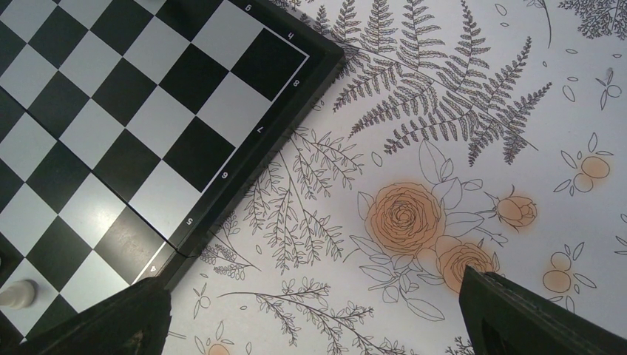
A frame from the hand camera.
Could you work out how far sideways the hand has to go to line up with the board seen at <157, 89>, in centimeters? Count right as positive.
-9.7
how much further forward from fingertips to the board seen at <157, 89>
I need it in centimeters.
11.5
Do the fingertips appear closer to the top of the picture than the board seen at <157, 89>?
no
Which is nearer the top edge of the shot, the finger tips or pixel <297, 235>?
pixel <297, 235>
